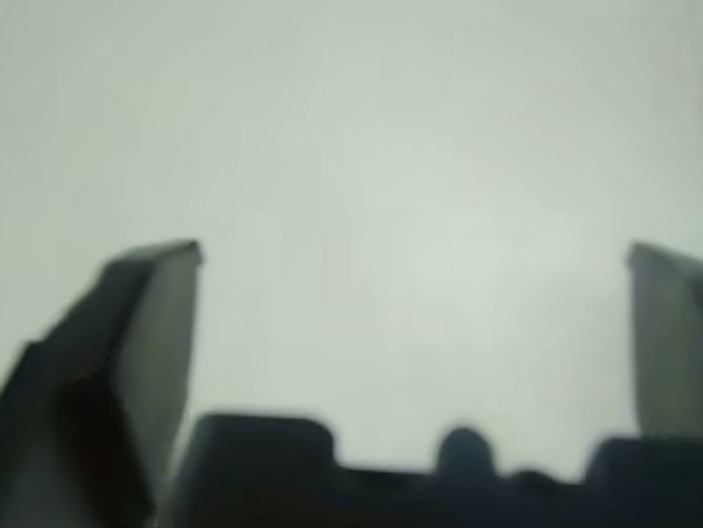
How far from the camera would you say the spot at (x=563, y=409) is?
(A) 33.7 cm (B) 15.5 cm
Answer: B
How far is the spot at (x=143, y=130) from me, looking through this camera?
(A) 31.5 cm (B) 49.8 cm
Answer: A
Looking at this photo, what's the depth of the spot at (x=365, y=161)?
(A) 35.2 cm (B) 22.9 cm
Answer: B
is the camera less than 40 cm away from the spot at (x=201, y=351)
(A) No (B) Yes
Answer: B
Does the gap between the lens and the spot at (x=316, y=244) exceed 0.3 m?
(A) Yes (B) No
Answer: B
